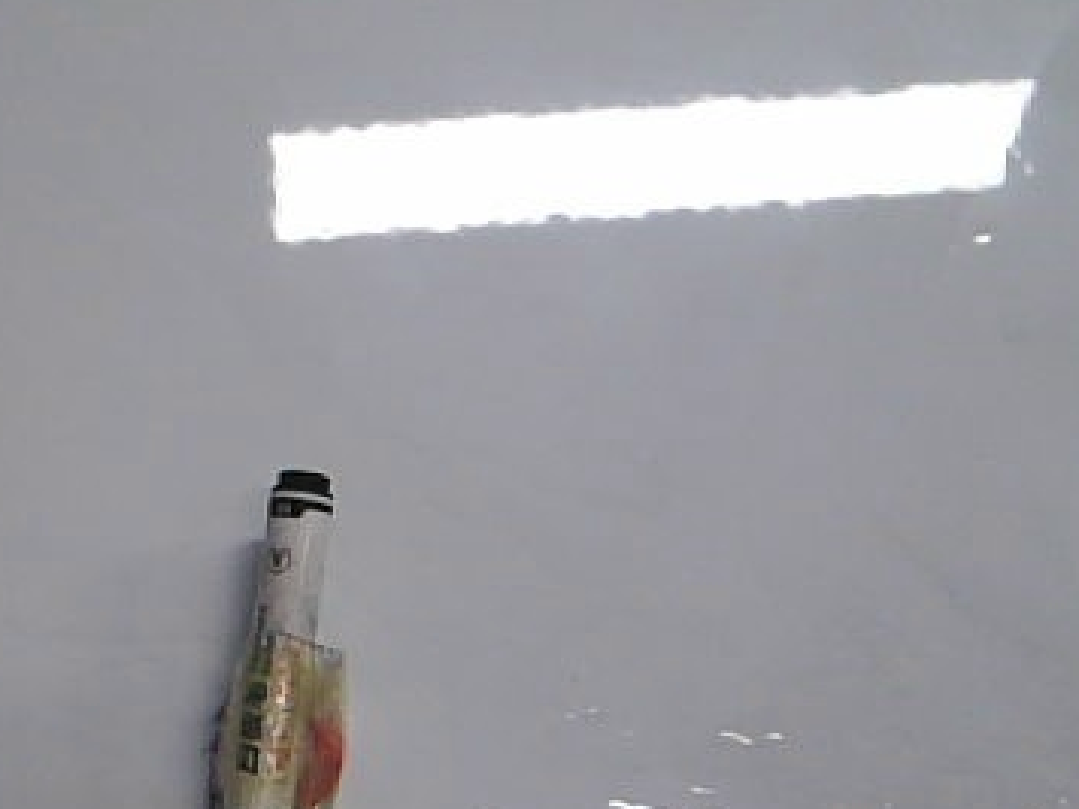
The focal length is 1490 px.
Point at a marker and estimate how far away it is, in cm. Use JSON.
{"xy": [259, 762], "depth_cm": 33.5}
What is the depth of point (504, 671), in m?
0.37
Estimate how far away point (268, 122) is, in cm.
39.3
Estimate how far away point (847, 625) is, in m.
0.38
